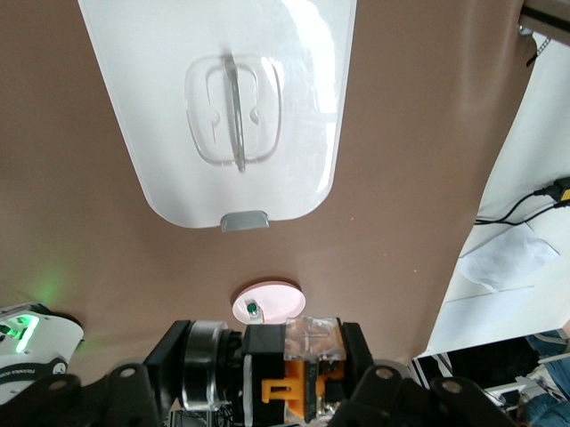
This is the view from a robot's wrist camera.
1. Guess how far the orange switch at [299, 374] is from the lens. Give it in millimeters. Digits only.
126
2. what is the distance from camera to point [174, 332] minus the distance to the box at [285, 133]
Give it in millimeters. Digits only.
-244
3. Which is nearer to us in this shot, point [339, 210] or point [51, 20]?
point [51, 20]
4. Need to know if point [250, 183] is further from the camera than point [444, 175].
no
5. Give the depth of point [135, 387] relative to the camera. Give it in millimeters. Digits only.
103
